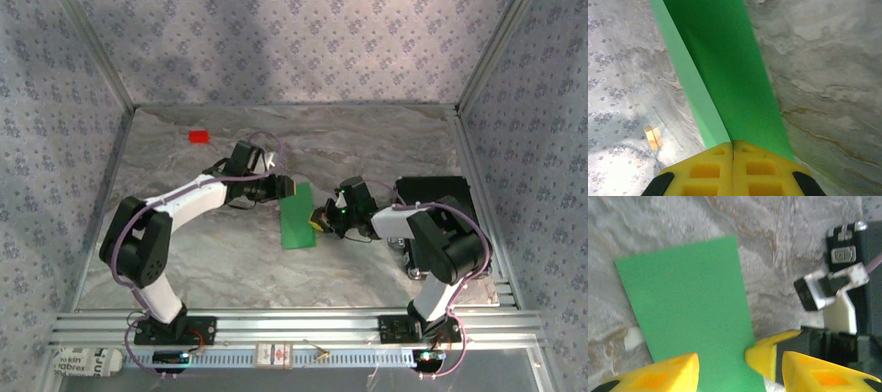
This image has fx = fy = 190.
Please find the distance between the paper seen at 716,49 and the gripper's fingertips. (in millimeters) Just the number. 58
